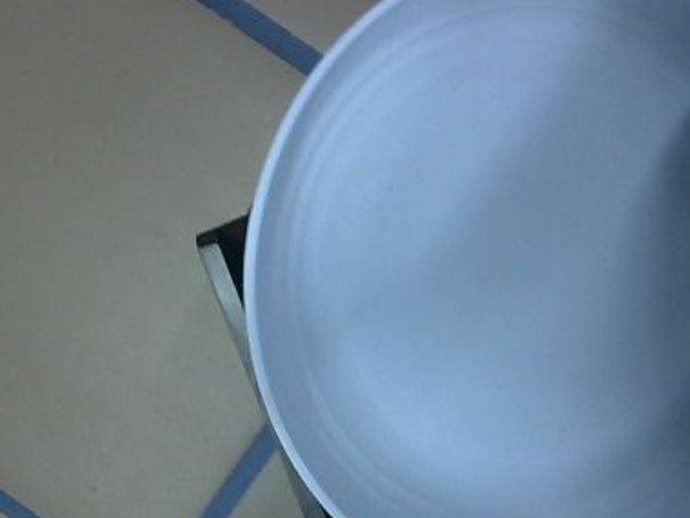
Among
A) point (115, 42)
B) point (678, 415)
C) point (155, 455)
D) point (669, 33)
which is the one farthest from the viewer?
point (155, 455)

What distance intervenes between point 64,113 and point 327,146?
0.119 metres

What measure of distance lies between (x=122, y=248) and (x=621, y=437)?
203 millimetres

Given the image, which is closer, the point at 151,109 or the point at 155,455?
the point at 151,109

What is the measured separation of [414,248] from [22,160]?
6.48 inches

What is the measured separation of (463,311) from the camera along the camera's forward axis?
1.014ft

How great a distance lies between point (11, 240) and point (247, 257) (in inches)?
5.43

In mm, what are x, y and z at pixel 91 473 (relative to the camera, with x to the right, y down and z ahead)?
(-111, 94, 357)

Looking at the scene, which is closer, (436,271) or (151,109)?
(436,271)

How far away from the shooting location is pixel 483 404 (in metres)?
0.310

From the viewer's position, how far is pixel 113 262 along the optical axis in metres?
0.342

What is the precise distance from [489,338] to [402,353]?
0.032 meters

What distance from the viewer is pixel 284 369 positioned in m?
0.279

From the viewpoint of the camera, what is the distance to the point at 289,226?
284 mm

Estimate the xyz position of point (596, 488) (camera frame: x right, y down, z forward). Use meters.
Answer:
(0.087, 0.080, 0.298)

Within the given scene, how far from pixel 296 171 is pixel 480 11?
7.6 cm

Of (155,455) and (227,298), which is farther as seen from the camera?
(155,455)

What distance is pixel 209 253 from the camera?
287 millimetres

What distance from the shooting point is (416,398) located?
1.006 feet

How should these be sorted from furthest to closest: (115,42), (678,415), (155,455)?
(155,455), (115,42), (678,415)

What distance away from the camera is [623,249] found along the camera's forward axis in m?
0.303

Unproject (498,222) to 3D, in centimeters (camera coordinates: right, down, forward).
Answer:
(5.3, -1.2, 30.5)

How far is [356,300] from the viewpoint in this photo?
0.996 ft
